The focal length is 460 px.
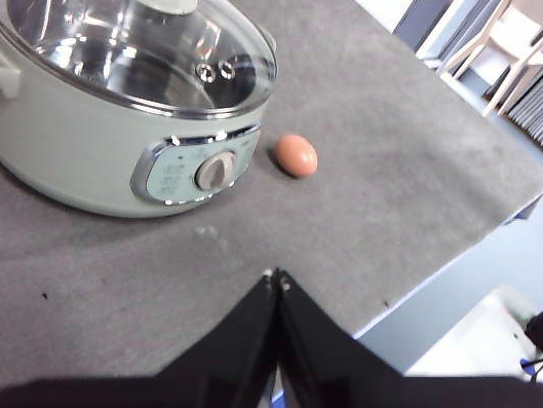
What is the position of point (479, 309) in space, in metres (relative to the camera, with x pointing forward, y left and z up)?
(0.576, -0.256, -0.130)

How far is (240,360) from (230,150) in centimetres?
31.0

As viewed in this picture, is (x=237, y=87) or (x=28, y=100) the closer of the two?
(x=28, y=100)

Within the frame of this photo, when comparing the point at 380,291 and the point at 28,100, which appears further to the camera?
the point at 380,291

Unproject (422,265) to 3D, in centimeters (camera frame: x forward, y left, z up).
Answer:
(55.4, -17.9, -7.3)

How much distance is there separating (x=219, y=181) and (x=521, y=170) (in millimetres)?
693

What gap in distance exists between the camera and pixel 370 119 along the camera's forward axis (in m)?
0.74

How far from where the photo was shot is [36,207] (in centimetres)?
39.0

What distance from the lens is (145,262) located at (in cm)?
39.9

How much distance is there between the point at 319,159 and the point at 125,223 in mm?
284

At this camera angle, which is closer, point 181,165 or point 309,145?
point 181,165

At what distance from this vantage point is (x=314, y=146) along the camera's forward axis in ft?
2.05

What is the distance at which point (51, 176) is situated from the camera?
35.9 centimetres

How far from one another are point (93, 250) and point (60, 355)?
0.09 m

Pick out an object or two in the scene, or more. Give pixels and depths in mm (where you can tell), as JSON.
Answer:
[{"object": "egg", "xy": [295, 156], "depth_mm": 547}, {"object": "chair", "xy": [521, 19]}, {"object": "pot", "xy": [63, 152], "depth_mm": 342}]

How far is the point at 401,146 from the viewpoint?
2.387ft

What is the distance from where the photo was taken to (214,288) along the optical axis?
1.346 ft

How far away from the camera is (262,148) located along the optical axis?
0.57 m
